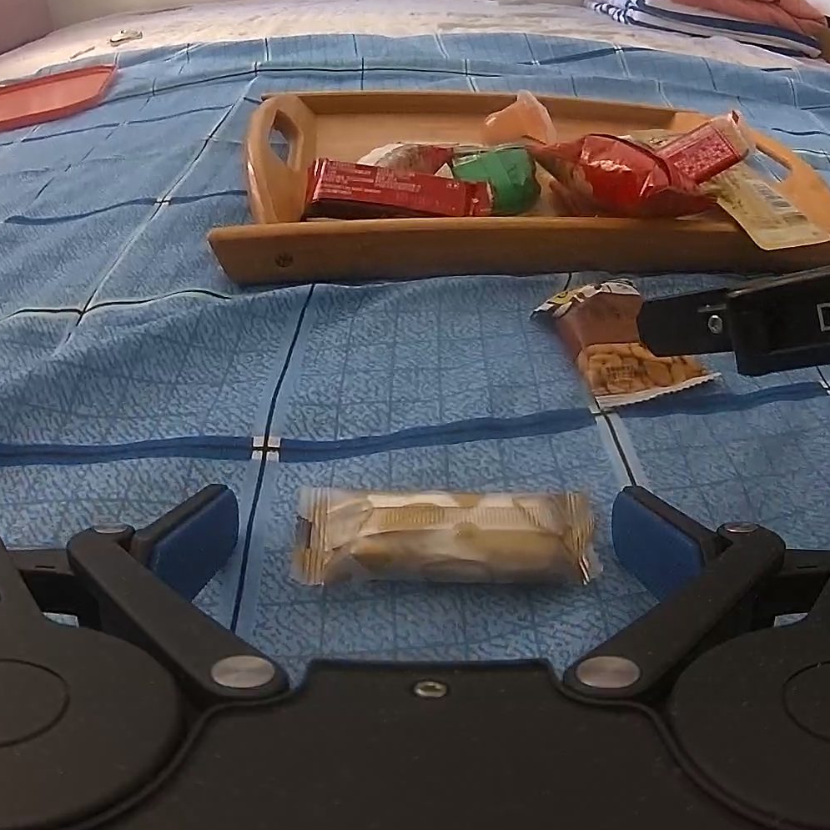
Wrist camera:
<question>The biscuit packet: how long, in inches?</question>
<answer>approx. 3.0 inches</answer>
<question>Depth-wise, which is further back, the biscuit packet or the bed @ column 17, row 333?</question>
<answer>the bed</answer>
